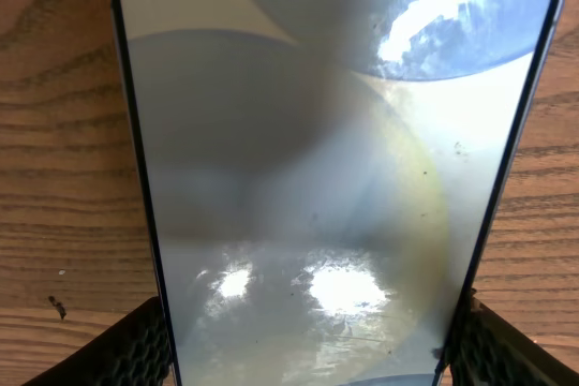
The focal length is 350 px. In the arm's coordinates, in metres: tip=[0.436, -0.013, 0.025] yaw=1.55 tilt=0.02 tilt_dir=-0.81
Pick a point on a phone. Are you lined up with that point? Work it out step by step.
Phone: at (328, 112)
Where the gripper would land: (296, 316)
Gap right in the picture ≈ 0.006 m
Gap up in the picture ≈ 0.058 m
Picture right, in the arm's axes = (cos(yaw), sin(yaw)) = (cos(1.55), sin(1.55)) = (0.021, 1.000)
Picture up, in the arm's axes = (-sin(yaw), cos(yaw)) = (-1.000, 0.021)
Move = gap right · picture right + gap up · picture up = 0.006 · (0.021, 1.000) + 0.058 · (-1.000, 0.021) = (-0.058, 0.007) m
New position = tip + move = (0.436, -0.013) + (-0.058, 0.007) = (0.378, -0.006) m
Distance to move = √((-0.058)² + 0.007²) = 0.058 m
Lined up (within 0.02 m)? 0.058 ≥ 0.02, so no
